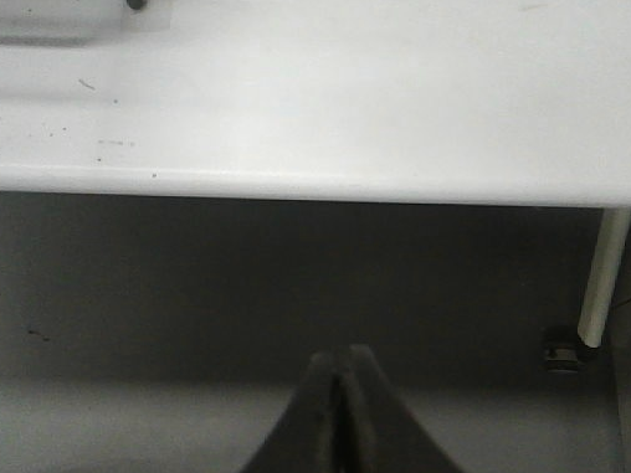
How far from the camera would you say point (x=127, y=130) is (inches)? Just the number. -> 14.1
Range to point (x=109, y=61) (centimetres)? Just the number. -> 37.2
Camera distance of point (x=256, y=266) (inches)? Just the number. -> 44.8
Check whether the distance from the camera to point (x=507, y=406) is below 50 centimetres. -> Nope.
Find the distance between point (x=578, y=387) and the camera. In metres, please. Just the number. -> 1.053
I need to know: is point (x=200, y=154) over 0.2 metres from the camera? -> Yep.
